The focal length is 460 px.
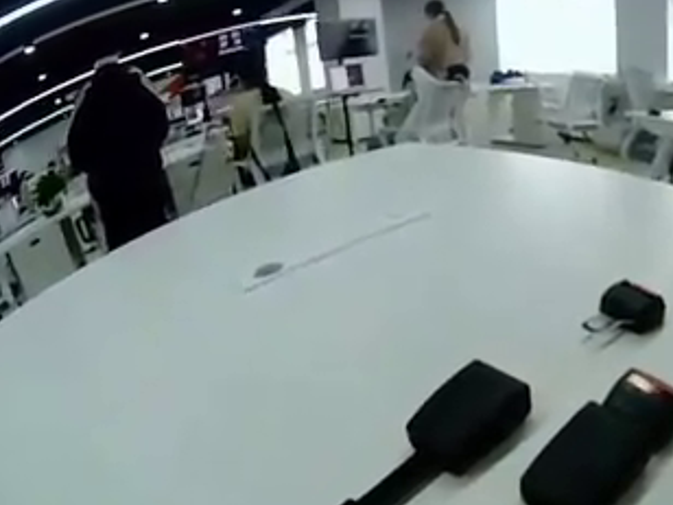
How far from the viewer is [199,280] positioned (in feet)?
2.031

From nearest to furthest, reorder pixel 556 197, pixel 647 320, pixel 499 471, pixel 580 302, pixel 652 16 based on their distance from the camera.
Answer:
pixel 499 471, pixel 647 320, pixel 580 302, pixel 556 197, pixel 652 16

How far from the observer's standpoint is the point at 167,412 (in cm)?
37.1

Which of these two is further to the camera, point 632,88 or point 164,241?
point 632,88

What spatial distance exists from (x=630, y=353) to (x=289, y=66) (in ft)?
17.703

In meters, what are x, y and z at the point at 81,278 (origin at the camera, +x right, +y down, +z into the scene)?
(-0.496, 0.017, 0.810)

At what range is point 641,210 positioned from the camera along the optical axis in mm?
575

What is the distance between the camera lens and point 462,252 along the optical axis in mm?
526

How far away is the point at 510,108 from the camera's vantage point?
374.9 centimetres

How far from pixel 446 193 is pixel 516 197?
0.380 feet

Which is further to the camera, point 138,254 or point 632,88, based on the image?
point 632,88

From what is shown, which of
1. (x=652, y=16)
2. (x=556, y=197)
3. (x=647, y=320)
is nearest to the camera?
(x=647, y=320)

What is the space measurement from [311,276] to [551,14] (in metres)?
4.550

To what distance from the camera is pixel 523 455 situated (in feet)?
0.806

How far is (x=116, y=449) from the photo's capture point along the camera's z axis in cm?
34.0

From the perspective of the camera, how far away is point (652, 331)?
12.81 inches

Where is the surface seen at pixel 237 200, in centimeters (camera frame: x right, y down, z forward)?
(-21.5, -11.9, 99.0)

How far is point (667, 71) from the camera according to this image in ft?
9.895

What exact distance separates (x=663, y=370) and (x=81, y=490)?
0.475 meters

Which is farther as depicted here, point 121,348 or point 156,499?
point 121,348

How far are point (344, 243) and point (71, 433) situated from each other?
15.84 inches

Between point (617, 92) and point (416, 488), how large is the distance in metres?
3.838

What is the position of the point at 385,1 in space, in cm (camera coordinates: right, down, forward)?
(42.4, -335.7, 550.3)
